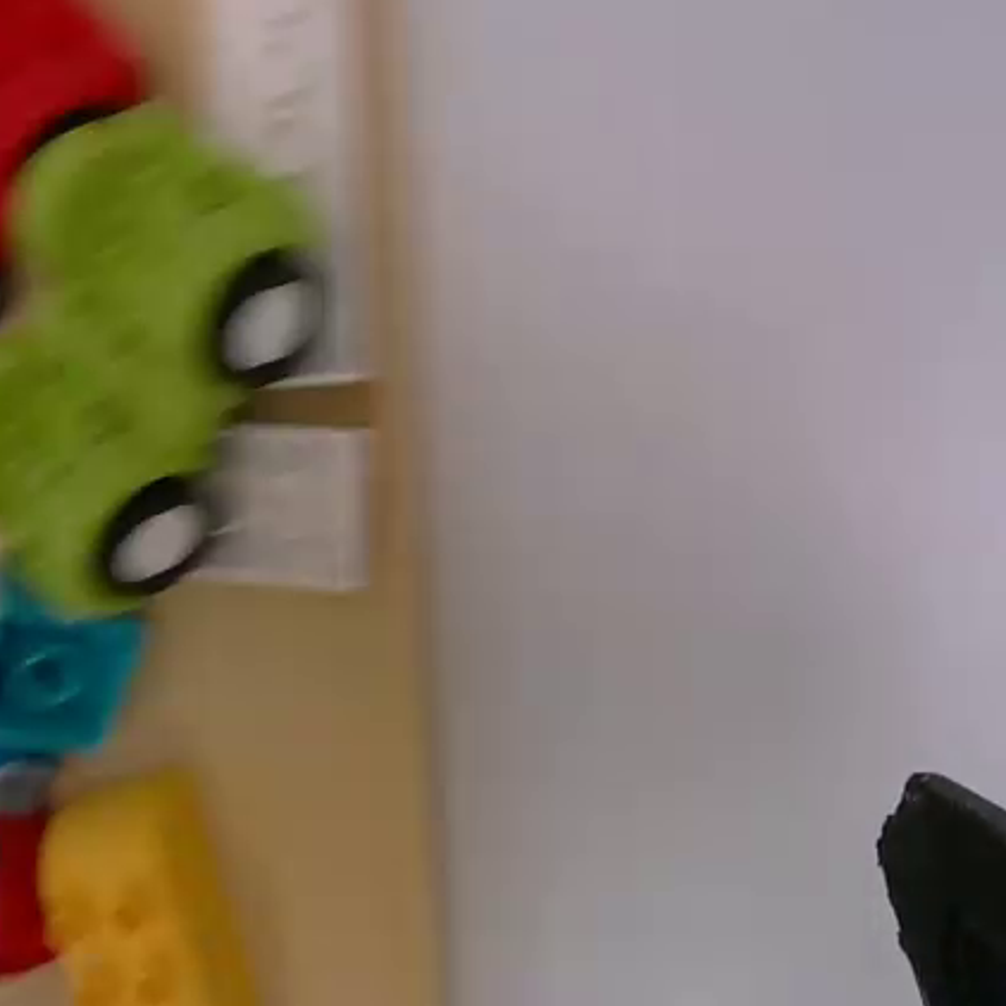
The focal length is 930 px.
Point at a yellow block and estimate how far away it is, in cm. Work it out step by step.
Pixel: (148, 914)
Edge pixels: (54, 950), (229, 896)
Size in pixels = sqrt((229 - 54)^2 + (950 - 896)^2) = 183 px
Physical size: about 3.9 cm
Depth = focal length * physical size / size in pixels = 930 * 3.9 / 183 = 19.8 cm
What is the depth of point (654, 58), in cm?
17.5
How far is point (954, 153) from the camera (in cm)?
16.2
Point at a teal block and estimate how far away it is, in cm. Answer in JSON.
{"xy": [46, 663], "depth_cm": 20.3}
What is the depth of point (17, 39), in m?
0.188
